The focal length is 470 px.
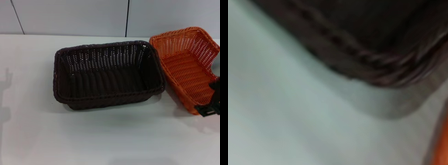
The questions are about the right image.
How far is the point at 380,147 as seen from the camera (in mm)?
325

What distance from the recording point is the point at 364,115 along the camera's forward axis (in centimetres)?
33.0

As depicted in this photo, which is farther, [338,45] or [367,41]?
[367,41]

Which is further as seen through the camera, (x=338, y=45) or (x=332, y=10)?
(x=332, y=10)

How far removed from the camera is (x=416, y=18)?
0.362 meters

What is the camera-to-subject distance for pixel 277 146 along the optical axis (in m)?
0.306

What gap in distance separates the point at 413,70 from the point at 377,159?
0.086m

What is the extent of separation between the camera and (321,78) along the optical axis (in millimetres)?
331

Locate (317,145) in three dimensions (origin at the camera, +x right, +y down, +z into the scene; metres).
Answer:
(-0.013, 0.041, 0.313)

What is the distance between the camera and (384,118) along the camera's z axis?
0.334m

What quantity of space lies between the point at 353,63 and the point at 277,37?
94 mm

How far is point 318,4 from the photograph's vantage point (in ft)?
1.148

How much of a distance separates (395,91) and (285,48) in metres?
0.086

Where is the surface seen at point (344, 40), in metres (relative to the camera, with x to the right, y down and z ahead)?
(0.004, -0.023, 0.255)

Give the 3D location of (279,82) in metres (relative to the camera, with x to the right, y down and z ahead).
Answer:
(-0.040, 0.000, 0.321)

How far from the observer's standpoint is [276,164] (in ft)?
0.988

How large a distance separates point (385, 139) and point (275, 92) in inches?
3.24

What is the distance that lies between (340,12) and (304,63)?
2.01 inches

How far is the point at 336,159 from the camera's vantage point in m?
0.313
